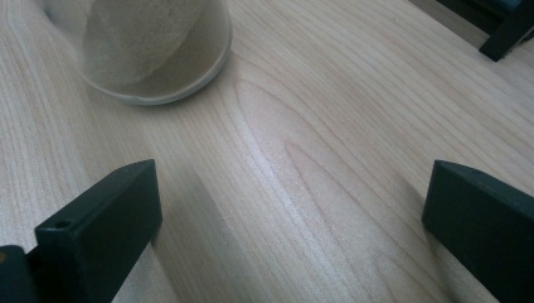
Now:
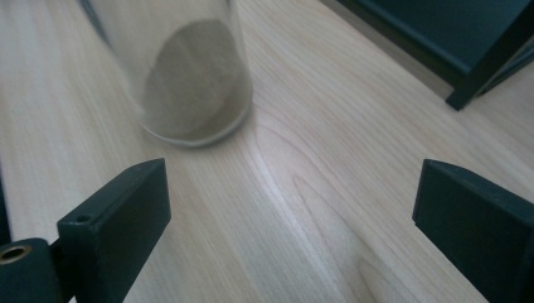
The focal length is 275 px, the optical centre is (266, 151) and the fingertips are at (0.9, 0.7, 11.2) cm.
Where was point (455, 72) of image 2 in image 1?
[489, 17]
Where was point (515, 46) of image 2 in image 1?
out of view
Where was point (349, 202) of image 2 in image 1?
[360, 175]
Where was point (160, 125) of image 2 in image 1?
[104, 75]
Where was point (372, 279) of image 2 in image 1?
[395, 280]
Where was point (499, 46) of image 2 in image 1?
out of view
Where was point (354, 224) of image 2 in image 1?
[368, 204]
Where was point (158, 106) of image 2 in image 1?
[101, 50]
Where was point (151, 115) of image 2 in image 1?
[92, 62]
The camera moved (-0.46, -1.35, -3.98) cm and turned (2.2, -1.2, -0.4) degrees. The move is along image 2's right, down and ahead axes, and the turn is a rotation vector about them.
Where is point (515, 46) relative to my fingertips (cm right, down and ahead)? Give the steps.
Match in image 1: out of view, so can't triangulate
Depth ≈ 13.9 cm
Right of the camera = (x − centre x) × depth ÷ focal length = (515 − 266) × 13.9 ÷ 275 = 12.6 cm
Down from the camera = (y − centre y) × depth ÷ focal length = (46 − 151) × 13.9 ÷ 275 = -5.3 cm
From the fingertips = (right, down, depth) − fingertips = (12.6, -5.3, 13.9) − (0.9, 0.7, 11.2) = (11.7, -6.0, 2.7) cm
Between the fingers? no
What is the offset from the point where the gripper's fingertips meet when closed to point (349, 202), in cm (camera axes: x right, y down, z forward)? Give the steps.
Match in image 1: (360, 175)
Lens distortion: small
Corrected for the turn = (360, 175) rotated by (-2.2, 1.2, 0.4) degrees = (367, 187)
Disparity in x = 367 − 349 = 18 px
Pixels from centre = 367 − 266 = 101 px
Depth = (focal length × move right − pixels from centre × move ahead) ÷ disparity = (275 × (-0.46) − 101 × (-3.98)) ÷ 18 = (-126.5 − (-401.98)) ÷ 18 = 275.48 ÷ 18 = 15.3 cm
Right of the camera = (x − centre x) × depth ÷ focal length = (349 − 266) × 15.3 ÷ 275 = 4.6 cm
Down from the camera = (y − centre y) × depth ÷ focal length = (202 − 151) × 15.3 ÷ 275 = 2.8 cm
From the fingertips = (right, down, depth) − fingertips = (4.6, 2.8, 15.3) − (0.9, 0.7, 11.2) = (3.7, 2.1, 4.1) cm
Between the fingers? no
